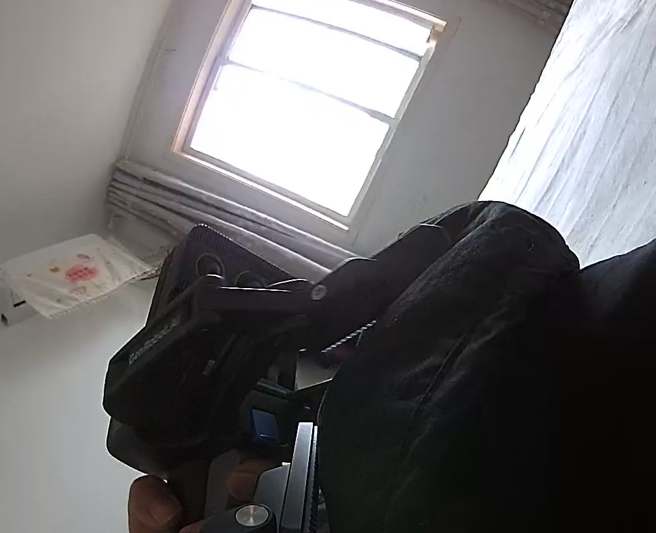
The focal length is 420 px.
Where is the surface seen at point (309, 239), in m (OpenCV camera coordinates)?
(-0.099, -0.146, 2.287)

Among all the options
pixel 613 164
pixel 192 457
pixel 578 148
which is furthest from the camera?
pixel 578 148

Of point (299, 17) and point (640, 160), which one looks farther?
point (299, 17)

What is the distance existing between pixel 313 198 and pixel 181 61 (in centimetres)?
129.2

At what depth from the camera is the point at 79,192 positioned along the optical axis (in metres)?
2.21

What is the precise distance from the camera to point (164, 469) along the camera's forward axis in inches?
5.77

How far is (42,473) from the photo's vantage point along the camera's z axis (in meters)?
1.00

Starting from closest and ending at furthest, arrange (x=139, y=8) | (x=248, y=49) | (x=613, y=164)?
(x=613, y=164), (x=139, y=8), (x=248, y=49)

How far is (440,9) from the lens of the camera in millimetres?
1917

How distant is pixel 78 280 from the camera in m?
1.81

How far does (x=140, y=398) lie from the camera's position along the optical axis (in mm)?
124

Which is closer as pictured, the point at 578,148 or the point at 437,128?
the point at 578,148

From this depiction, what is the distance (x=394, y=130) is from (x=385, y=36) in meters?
0.60

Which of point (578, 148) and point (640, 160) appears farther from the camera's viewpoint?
point (578, 148)

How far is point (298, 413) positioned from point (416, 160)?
2166 mm

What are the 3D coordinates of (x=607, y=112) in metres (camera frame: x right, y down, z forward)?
(0.289, -0.175, 0.348)

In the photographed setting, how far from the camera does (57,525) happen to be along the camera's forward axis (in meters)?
0.88

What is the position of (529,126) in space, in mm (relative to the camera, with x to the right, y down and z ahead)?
(454, -336, 842)

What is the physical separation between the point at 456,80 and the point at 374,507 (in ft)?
7.50

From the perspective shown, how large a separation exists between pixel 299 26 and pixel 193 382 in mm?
2628

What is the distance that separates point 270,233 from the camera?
91.52 inches

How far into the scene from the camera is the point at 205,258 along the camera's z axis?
8.11 inches

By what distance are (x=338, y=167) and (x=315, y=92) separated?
486 mm
